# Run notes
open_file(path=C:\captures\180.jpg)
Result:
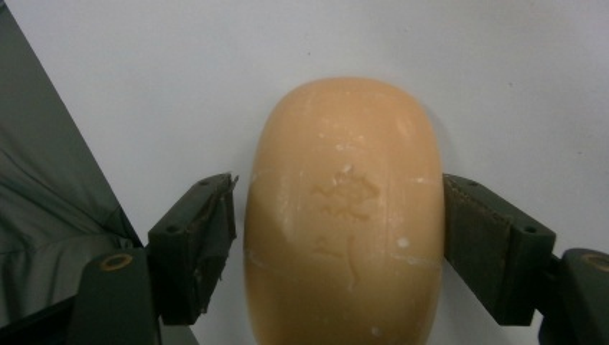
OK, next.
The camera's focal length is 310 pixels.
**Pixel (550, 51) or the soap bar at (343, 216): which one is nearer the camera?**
soap bar at (343, 216)

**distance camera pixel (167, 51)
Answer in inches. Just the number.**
4.9

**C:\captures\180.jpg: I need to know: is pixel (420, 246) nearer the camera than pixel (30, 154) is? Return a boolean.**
True

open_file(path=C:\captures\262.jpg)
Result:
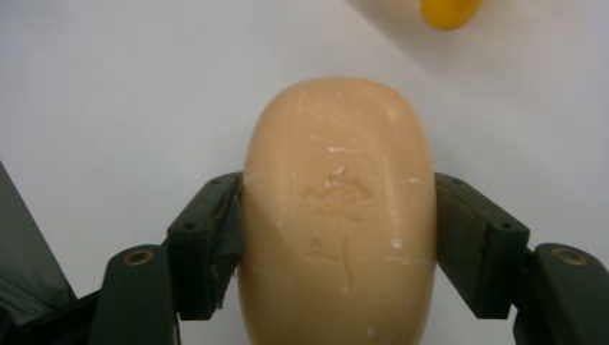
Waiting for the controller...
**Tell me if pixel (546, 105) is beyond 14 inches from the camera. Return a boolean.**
False

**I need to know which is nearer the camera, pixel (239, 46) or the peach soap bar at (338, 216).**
peach soap bar at (338, 216)

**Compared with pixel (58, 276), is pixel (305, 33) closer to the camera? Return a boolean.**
True

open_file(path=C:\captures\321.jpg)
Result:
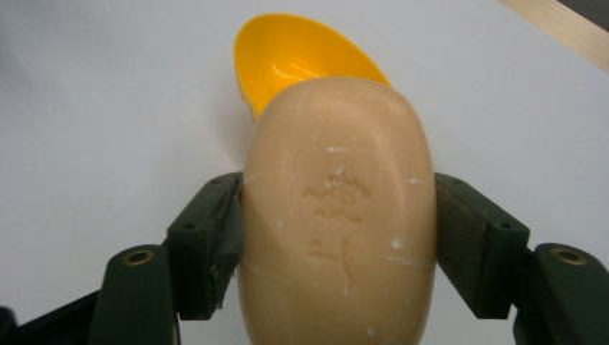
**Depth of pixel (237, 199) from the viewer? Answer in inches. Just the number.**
3.5

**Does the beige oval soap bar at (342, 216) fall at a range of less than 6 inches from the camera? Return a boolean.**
True

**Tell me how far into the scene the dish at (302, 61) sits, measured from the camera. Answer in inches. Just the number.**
8.6

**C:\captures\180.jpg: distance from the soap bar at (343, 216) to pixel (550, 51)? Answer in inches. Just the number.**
3.9

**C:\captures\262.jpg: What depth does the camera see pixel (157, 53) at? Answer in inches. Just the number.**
6.9

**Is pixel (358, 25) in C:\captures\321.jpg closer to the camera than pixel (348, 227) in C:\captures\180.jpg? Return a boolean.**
False

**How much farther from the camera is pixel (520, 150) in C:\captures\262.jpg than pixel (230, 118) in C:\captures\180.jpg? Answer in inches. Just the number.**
1.3

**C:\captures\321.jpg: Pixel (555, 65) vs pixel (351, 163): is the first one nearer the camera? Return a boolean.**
False

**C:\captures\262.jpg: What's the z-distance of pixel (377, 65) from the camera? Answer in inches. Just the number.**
6.6

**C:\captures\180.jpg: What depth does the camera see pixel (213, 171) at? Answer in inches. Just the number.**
4.6

